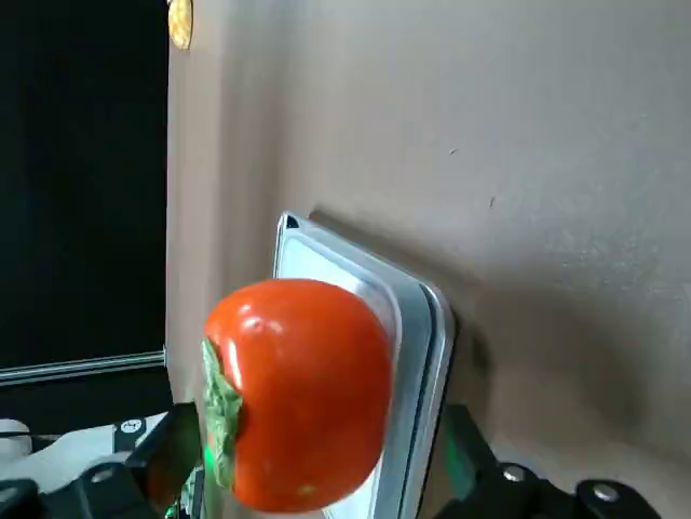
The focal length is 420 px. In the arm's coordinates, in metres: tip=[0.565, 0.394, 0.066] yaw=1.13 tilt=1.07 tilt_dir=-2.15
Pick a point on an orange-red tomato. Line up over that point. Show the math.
Orange-red tomato: pixel (300, 346)
Going straight down, the gripper lands at: (395, 394)
Error right in the image ≈ 0.016 m (as if seen from straight overhead; perspective puts the point's pixel left of the landing spot)
Error up in the image ≈ 0.027 m
Image right, in the arm's axes = (cos(yaw), sin(yaw)) = (cos(1.13), sin(1.13)) = (0.427, 0.904)
Image up, in the arm's axes = (-sin(yaw), cos(yaw)) = (-0.904, 0.427)
Move = error right × image right + error up × image up = 0.016 × (0.427, 0.904) + 0.027 × (-0.904, 0.427) = (-0.018, 0.026) m
Goal = tip + move = (0.565, 0.394) + (-0.018, 0.026) = (0.547, 0.420) m
Length of the move = √((-0.018)² + 0.026²) = 0.032 m
Lined up already (within 0.02 m)? 0.032 ≥ 0.02, so no
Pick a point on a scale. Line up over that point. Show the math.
Scale: pixel (414, 313)
Going straight down, the gripper lands at: (395, 394)
Error right in the image ≈ 0.008 m
Error up in the image ≈ 0.034 m
Image right, in the arm's axes = (cos(yaw), sin(yaw)) = (cos(1.13), sin(1.13)) = (0.427, 0.904)
Image up, in the arm's axes = (-sin(yaw), cos(yaw)) = (-0.904, 0.427)
Move = error right × image right + error up × image up = 0.008 × (0.427, 0.904) + 0.034 × (-0.904, 0.427) = (-0.027, 0.022) m
Goal = tip + move = (0.565, 0.394) + (-0.027, 0.022) = (0.538, 0.416) m
Length of the move = √((-0.027)² + 0.022²) = 0.035 m
Lined up already (within 0.02 m)? 0.035 ≥ 0.02, so no
